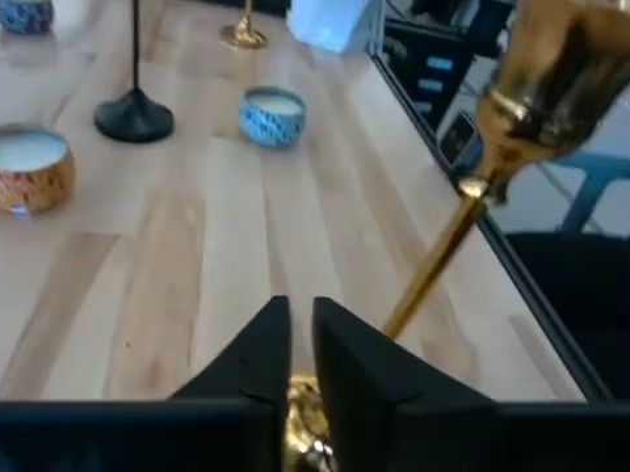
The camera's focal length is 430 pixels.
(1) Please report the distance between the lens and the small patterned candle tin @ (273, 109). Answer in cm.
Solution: 38.8
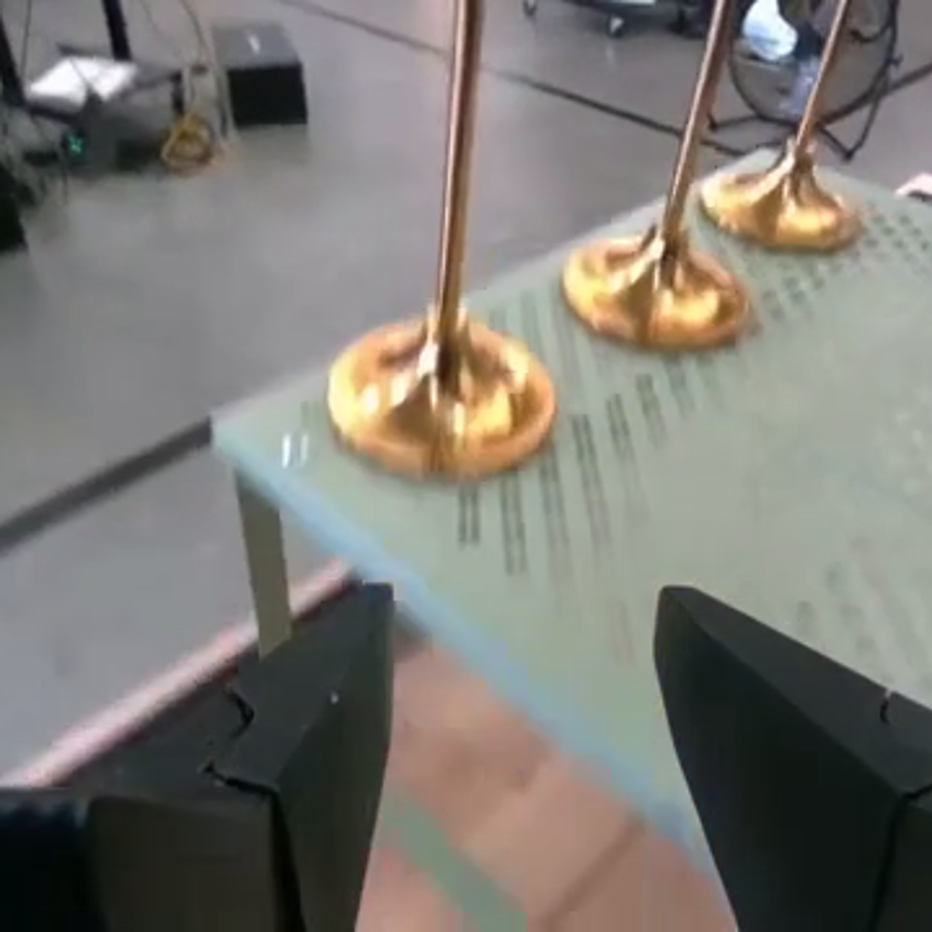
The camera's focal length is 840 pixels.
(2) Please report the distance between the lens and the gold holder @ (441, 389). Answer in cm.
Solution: 24.3
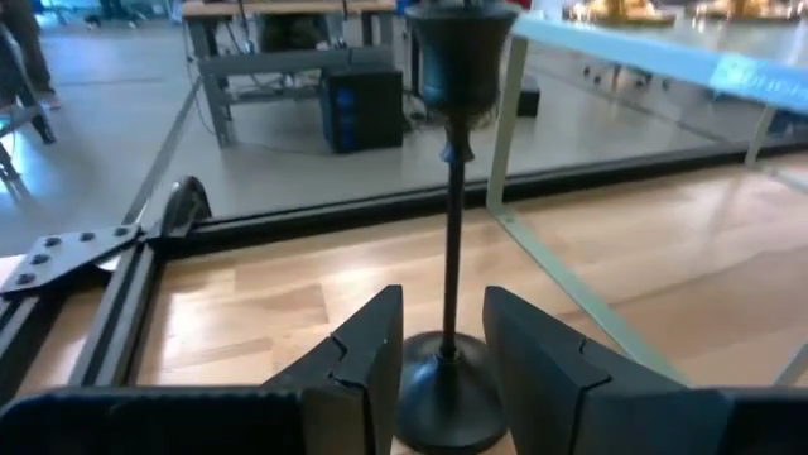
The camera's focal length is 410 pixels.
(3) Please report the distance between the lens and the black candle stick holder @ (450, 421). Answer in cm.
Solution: 18.3
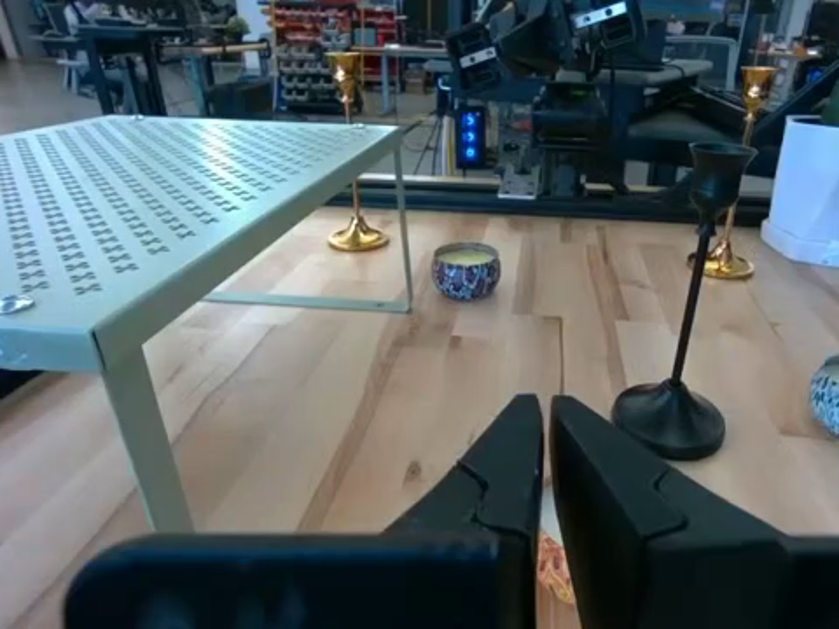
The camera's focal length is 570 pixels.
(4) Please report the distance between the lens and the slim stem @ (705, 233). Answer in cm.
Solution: 30.0
